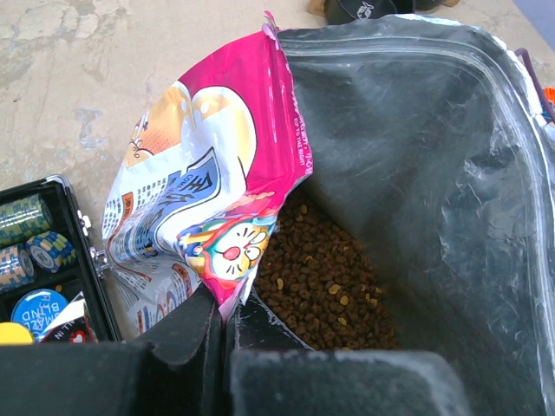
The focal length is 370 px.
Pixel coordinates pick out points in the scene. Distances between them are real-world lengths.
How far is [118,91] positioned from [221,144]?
0.38 metres

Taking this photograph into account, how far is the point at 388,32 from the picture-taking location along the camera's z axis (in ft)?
0.56

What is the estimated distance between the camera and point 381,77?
0.616ft

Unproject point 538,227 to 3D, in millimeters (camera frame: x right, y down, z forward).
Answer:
(109, 8, 162)

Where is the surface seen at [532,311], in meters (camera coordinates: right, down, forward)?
(0.109, 0.045, 0.167)

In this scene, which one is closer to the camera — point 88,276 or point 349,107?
point 349,107

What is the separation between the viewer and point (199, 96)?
0.16 m

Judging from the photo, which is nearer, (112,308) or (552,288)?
(552,288)

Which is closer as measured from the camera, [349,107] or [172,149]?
[172,149]

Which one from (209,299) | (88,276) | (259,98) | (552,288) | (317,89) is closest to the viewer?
(209,299)

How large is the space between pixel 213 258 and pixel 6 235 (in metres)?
0.32

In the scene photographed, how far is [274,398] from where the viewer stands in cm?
3.1

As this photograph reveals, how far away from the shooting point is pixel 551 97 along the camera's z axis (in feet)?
1.99

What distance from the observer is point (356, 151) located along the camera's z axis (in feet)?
0.80

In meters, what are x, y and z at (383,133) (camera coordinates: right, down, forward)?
(0.062, -0.044, 0.225)

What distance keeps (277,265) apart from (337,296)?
0.203 feet

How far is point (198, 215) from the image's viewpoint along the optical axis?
13.1cm

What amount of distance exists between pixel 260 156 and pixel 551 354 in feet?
0.47

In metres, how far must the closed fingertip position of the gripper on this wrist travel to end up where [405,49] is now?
0.13

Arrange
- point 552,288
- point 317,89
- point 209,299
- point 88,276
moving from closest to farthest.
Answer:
1. point 209,299
2. point 552,288
3. point 317,89
4. point 88,276

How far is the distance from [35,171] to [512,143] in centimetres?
43.3

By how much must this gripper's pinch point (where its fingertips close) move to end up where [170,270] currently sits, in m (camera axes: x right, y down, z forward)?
(-0.026, 0.001, 0.004)

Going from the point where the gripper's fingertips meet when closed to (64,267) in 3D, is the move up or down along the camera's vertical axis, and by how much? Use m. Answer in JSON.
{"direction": "down", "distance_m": 0.032}

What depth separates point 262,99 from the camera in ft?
0.44

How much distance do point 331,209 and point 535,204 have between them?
0.569 ft

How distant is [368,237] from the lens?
1.095ft

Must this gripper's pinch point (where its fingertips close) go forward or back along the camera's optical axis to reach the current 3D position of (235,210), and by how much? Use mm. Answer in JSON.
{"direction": "back", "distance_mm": 25}
